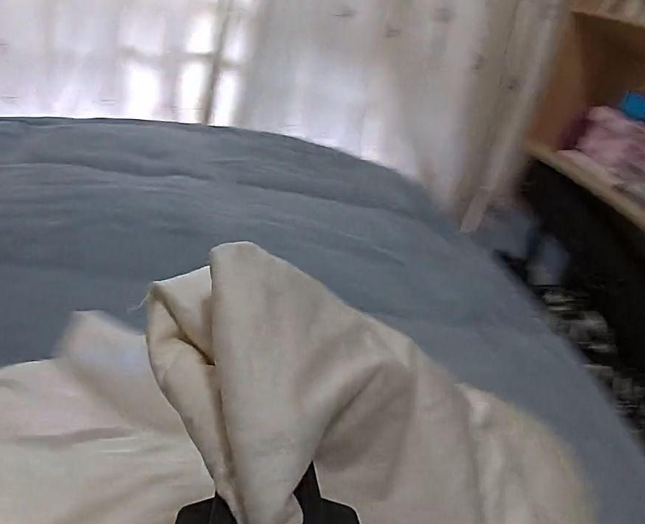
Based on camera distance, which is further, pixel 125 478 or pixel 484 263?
pixel 484 263

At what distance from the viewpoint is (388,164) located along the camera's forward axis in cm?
133.7

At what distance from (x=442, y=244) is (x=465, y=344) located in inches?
12.35

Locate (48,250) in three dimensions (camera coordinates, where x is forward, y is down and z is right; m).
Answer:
(0.462, -0.025, -0.317)

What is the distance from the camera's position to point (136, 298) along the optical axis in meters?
0.441

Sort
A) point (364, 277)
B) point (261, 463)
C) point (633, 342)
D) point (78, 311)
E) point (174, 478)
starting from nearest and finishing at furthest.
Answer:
point (261, 463), point (174, 478), point (78, 311), point (364, 277), point (633, 342)

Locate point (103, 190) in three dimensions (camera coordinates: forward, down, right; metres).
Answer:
(0.625, -0.120, -0.324)

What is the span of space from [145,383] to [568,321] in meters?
0.978

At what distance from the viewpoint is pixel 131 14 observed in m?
0.960

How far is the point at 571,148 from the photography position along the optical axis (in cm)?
115.1

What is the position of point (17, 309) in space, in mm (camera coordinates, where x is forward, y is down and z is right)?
(370, 35, -296)

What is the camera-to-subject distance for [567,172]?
1050mm

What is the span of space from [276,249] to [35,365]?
38.9 centimetres

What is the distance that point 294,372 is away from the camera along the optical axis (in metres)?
0.114

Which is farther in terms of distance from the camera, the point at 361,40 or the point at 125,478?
the point at 361,40

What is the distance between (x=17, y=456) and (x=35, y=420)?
0.095 ft

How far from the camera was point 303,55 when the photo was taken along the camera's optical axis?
1125 millimetres

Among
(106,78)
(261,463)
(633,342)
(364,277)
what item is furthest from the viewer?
(106,78)

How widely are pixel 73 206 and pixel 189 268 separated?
0.212 metres

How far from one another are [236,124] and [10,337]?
965mm

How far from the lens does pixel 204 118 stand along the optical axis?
3.880 feet

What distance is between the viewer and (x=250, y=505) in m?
0.088

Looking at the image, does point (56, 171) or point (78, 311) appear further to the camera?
point (56, 171)
